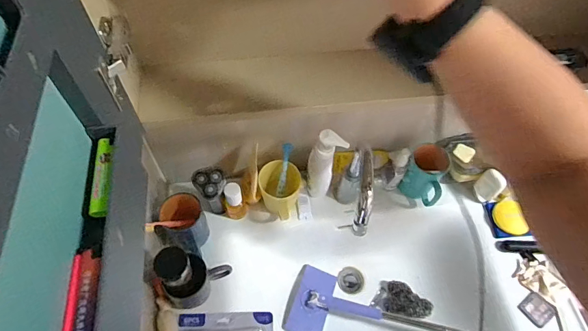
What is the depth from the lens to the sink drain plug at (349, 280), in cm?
91.5
